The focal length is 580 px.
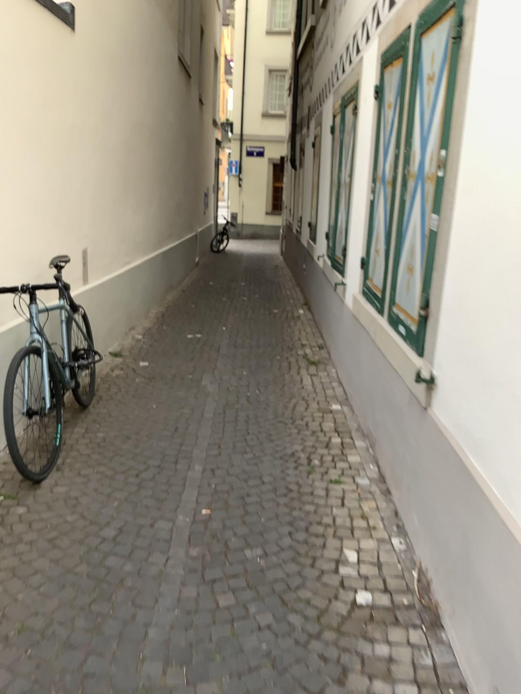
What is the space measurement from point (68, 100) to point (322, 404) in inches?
111

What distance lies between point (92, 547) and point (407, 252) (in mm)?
1970

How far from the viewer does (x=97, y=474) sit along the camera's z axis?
306 cm

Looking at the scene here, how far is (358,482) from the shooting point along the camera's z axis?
3.07 m

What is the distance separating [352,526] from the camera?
2678mm

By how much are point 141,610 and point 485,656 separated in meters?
1.18

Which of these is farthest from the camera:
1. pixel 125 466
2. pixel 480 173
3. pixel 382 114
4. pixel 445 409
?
pixel 382 114

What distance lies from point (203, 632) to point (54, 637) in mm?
501

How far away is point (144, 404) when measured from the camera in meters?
4.18

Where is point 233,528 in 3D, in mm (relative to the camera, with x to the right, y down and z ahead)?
(-129, 840, 2670)

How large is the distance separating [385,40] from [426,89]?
1.03 m

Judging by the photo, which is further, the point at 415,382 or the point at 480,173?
the point at 415,382

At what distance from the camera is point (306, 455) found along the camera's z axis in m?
3.44

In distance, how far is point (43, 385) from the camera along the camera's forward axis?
3.07 m

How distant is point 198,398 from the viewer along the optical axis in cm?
439

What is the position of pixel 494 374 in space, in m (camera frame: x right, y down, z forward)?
(0.69, 0.09, 1.74)

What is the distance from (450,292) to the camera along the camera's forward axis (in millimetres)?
2189

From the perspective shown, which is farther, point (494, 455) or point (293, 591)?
point (293, 591)

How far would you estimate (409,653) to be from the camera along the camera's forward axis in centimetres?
194

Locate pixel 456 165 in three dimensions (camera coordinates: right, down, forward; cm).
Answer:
(72, -67, 217)

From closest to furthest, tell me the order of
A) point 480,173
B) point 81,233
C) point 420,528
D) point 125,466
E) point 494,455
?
point 494,455
point 480,173
point 420,528
point 125,466
point 81,233

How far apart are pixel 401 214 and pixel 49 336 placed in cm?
216

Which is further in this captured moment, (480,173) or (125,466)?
(125,466)
